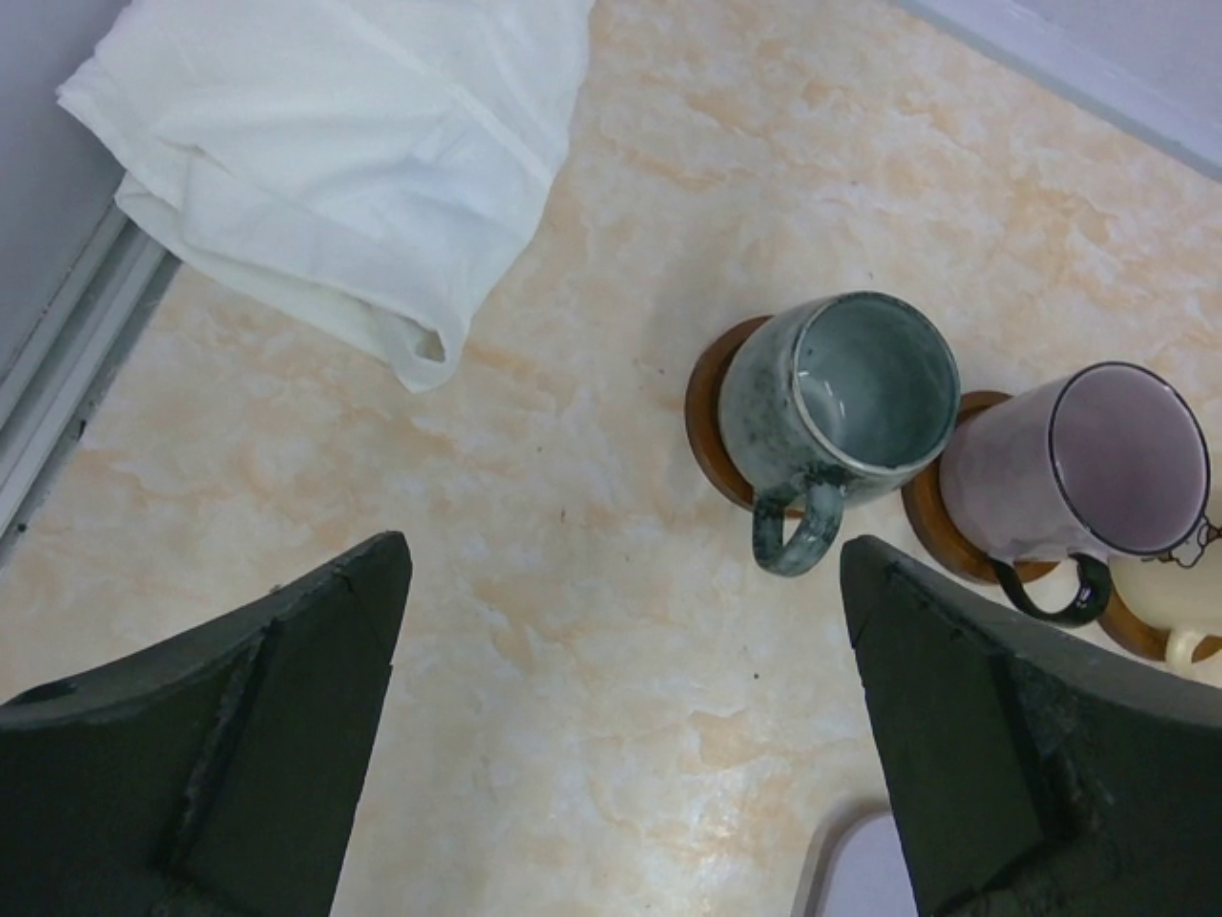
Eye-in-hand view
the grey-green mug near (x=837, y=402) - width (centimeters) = 10
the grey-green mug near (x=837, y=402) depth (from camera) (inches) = 15
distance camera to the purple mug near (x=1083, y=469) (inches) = 16
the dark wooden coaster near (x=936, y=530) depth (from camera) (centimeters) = 40
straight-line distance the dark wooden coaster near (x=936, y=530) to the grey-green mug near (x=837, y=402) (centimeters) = 9
